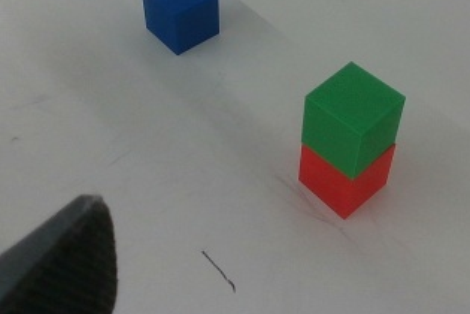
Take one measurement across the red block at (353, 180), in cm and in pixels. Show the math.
True size ≈ 6.5 cm
Edge pixels: (302, 182), (385, 180)
Size in the image = √((385 − 302)² + (182 − 180)²) = 83 px
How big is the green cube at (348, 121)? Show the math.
True size ≈ 6.9 cm
Edge pixels: (321, 156), (379, 81)
Size in the image = √((379 − 321)² + (156 − 81)²) = 95 px
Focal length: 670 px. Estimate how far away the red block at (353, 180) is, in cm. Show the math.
Distance = focal length × true size / size in the image = 670 × 6.5 / 83 = 52.5 cm
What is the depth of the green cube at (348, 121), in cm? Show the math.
Distance = focal length × true size / size in the image = 670 × 6.9 / 95 = 48.7 cm
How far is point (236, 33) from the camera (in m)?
0.65
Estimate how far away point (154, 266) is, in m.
0.48
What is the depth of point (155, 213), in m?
0.51
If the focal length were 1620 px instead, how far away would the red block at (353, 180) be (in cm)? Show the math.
Distance = focal length × true size / size in the image = 1620 × 6.5 / 83 = 126.9 cm
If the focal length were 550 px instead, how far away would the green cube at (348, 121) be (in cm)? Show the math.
Distance = focal length × true size / size in the image = 550 × 6.9 / 95 = 39.9 cm
